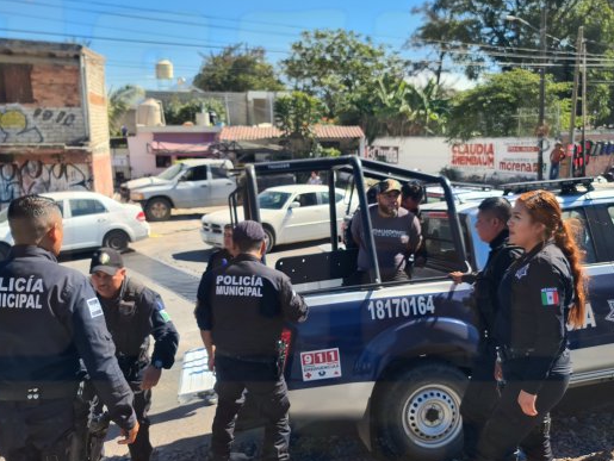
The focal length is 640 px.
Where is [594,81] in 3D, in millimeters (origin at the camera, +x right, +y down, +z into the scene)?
(19391, -10059, 42574)

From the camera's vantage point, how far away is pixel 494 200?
11.8 feet

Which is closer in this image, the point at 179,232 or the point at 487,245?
the point at 487,245

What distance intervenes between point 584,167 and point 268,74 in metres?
34.2

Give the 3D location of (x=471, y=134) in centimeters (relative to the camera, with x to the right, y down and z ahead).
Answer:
(897, -526, 3463)

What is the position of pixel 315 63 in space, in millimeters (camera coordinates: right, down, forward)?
(583, -11105, 42978)

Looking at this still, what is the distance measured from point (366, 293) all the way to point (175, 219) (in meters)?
18.0

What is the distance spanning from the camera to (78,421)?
2.77 meters

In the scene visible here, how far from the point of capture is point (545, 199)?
2957 millimetres

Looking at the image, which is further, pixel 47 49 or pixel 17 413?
pixel 47 49

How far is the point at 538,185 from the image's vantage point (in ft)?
16.0

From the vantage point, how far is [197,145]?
113ft

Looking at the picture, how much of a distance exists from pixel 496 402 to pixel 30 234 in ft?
8.12

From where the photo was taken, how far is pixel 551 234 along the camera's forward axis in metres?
2.96

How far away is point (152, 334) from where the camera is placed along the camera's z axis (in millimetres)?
4033

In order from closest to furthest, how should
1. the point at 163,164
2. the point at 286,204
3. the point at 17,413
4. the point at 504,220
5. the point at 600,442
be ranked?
the point at 17,413 < the point at 504,220 < the point at 600,442 < the point at 286,204 < the point at 163,164

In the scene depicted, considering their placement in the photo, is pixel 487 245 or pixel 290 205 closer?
pixel 487 245

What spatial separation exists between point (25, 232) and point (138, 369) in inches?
60.3

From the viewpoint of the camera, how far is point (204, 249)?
15.3 m

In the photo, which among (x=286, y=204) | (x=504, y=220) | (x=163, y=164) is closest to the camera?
(x=504, y=220)

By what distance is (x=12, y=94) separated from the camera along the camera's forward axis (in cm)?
1826

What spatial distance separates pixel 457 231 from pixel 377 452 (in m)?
1.56

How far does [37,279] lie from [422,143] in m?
35.8
